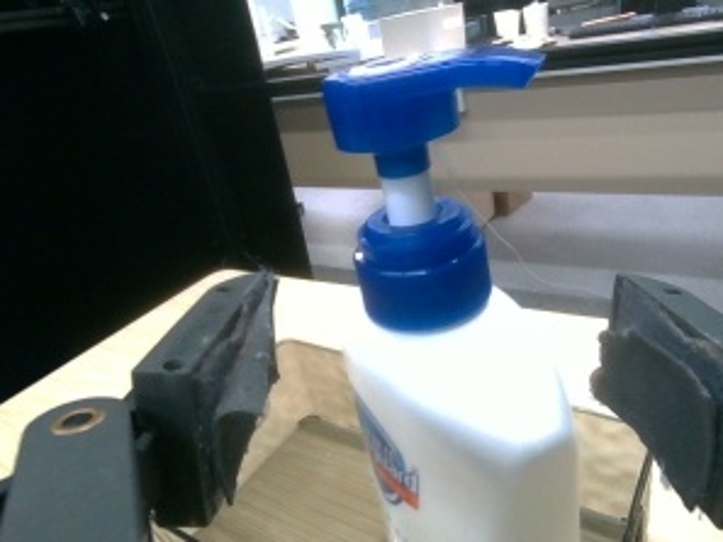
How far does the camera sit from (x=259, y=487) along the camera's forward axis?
0.381m

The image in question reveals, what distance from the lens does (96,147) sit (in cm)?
133.4

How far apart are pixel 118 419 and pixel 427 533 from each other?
113 mm

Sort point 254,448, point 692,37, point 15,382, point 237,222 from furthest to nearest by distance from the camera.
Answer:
point 237,222, point 15,382, point 692,37, point 254,448

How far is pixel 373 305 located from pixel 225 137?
1417 millimetres

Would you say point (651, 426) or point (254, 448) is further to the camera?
point (254, 448)

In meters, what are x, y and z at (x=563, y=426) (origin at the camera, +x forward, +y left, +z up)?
(0.121, -0.047, -0.036)

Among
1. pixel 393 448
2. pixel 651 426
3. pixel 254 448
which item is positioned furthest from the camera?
pixel 254 448

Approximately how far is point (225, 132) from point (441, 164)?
691 millimetres

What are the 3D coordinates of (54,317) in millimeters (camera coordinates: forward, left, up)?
(1315, 738, -112)

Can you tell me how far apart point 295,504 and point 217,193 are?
1262mm

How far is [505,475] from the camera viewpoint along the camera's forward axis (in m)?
0.120

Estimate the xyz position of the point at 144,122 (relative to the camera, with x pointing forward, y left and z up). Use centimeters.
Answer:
(142.2, 56.7, 39.1)

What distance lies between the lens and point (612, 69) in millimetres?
1299

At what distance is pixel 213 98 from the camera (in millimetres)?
1413

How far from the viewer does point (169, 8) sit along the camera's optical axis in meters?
1.331

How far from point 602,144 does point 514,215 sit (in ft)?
2.799

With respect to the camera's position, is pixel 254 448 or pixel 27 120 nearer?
pixel 254 448

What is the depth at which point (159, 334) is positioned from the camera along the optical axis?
616 millimetres

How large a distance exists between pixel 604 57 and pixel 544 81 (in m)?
0.193

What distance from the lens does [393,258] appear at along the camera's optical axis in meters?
0.133

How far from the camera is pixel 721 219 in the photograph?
1874mm

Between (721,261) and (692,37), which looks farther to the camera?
(721,261)
